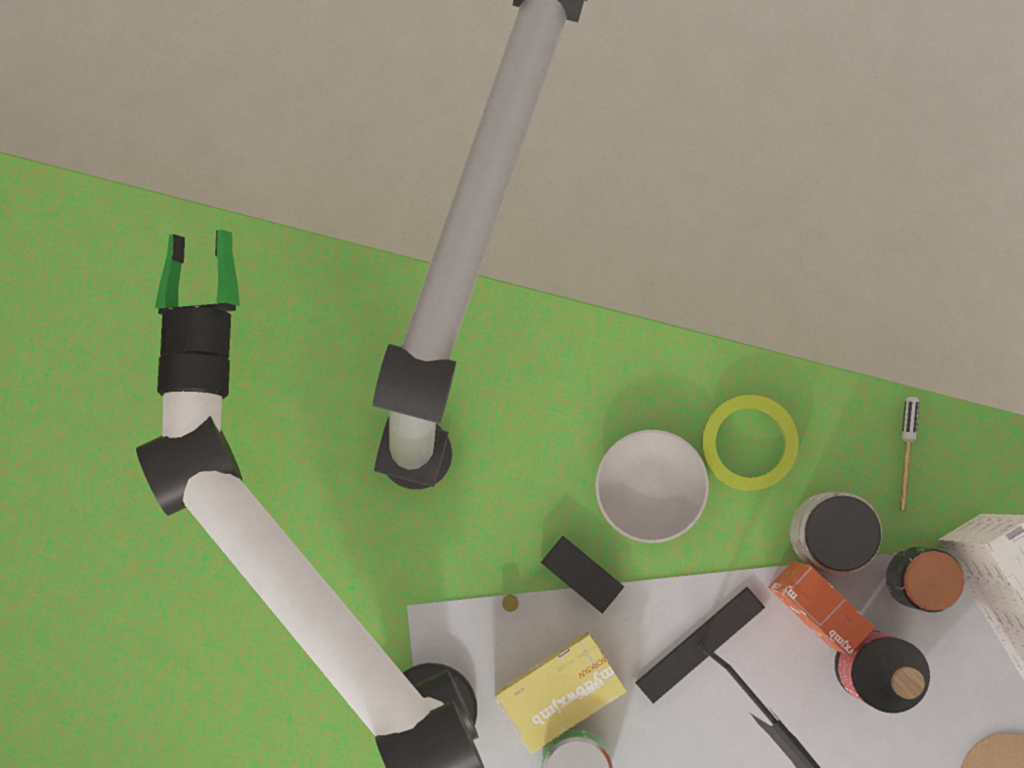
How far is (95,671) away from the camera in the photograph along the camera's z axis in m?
2.966

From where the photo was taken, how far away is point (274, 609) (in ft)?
8.842

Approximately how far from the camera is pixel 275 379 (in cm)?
297.9

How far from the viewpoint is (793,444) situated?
116.16 inches

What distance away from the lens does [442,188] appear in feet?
11.875

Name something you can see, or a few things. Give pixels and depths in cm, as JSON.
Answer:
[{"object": "block", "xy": [582, 574], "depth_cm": 293.9}]

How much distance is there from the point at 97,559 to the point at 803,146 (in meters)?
1.173

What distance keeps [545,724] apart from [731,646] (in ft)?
0.753

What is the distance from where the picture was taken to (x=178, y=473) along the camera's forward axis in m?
2.730

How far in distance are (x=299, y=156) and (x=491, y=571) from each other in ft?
2.836

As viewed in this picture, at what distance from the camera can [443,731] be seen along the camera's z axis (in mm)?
2608

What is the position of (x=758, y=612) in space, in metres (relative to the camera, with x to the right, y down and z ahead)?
(0.266, 0.247, 2.953)

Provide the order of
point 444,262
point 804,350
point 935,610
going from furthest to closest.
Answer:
point 804,350
point 935,610
point 444,262

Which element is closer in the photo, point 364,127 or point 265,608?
point 265,608

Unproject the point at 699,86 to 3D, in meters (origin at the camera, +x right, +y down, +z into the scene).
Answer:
(0.248, -0.394, 3.625)

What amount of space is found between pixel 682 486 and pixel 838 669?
25.8cm

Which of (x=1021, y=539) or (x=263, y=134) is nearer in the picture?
(x=1021, y=539)

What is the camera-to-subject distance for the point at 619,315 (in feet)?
9.780
